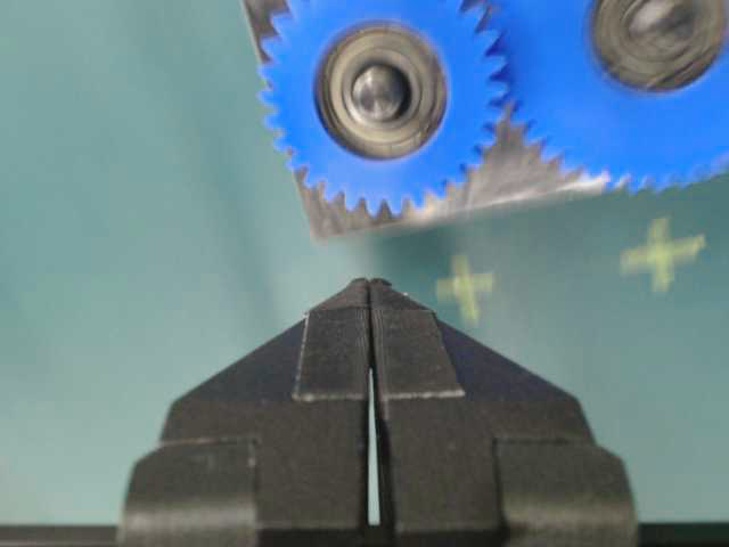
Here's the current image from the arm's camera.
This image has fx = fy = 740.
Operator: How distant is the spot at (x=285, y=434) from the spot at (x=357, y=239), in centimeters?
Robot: 20.6
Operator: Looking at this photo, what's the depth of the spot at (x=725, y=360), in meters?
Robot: 0.281
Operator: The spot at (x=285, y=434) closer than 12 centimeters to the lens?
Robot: yes
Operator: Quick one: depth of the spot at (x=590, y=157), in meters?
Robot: 0.202
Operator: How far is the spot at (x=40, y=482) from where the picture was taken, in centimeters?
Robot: 35.5
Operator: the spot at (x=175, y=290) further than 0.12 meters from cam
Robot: yes
